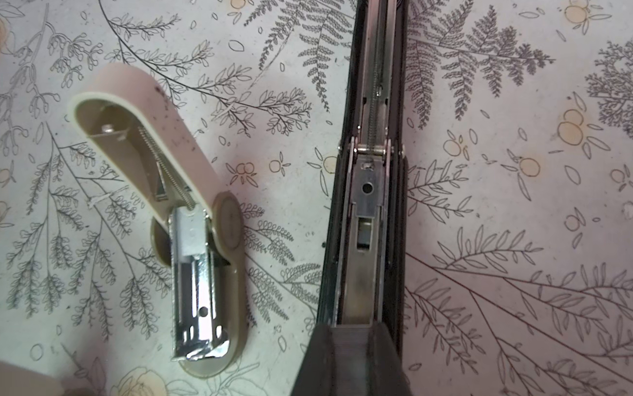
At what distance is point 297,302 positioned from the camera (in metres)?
0.146

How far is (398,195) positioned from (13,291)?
0.184m

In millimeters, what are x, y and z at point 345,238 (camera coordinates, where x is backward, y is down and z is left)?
(-118, 13, -11)

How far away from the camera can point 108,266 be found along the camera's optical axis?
16.8 cm

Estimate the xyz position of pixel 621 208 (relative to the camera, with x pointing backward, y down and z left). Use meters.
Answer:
(-0.125, 0.004, -0.128)

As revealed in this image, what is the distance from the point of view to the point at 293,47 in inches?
6.66

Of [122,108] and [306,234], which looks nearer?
[122,108]

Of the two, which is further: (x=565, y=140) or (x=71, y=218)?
(x=71, y=218)

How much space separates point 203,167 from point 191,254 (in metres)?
0.033

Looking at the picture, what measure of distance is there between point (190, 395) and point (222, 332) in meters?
0.032

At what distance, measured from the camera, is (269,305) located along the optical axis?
14.9 centimetres

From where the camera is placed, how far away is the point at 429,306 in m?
0.135

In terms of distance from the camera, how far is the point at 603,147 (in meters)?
0.130

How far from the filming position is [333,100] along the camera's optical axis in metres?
0.159

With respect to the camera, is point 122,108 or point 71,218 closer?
point 122,108

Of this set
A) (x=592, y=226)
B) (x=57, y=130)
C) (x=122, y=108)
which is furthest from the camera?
(x=57, y=130)

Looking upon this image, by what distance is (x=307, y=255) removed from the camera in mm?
149

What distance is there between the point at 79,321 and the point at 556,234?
21.1 centimetres

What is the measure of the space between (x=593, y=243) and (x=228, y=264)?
5.90 inches

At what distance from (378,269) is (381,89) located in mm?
65

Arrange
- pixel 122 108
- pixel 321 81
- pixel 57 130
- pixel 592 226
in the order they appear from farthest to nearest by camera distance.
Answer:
pixel 57 130 > pixel 321 81 > pixel 592 226 > pixel 122 108

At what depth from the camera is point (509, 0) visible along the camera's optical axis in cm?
14.9

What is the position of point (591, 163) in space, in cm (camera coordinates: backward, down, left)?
(-13.0, -1.4, -12.0)
